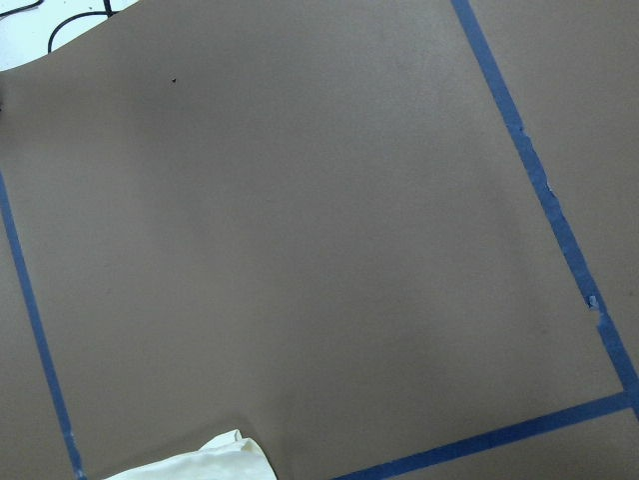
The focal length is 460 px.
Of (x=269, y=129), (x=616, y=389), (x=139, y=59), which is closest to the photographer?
(x=616, y=389)

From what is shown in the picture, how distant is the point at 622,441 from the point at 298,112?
298 mm

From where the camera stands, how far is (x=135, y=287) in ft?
1.193

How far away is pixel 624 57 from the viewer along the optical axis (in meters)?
0.288

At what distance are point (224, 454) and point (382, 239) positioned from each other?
189 millimetres

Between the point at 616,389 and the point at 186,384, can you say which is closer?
the point at 616,389

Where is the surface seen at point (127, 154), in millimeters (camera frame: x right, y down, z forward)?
(-157, -68, 374)

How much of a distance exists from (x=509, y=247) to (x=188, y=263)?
0.756ft

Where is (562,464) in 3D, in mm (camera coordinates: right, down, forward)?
(148, 138, 281)

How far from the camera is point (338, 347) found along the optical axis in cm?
32.0

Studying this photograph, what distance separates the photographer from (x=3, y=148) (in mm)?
406

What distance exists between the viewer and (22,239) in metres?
0.394

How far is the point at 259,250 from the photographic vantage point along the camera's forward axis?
0.340 meters

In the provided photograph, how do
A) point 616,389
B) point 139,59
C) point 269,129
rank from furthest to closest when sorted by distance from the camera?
point 139,59 > point 269,129 > point 616,389

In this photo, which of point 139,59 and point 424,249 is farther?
point 139,59

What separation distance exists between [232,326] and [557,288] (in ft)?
0.730

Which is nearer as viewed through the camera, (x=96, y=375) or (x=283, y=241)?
(x=283, y=241)

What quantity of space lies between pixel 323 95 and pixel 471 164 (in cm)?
11.6

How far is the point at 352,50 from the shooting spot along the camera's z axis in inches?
13.12

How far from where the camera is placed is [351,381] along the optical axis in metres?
0.316

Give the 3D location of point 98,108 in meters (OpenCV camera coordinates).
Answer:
(-0.185, -0.108, 0.384)

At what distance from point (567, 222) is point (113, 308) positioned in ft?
1.101

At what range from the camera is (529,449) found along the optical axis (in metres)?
0.286
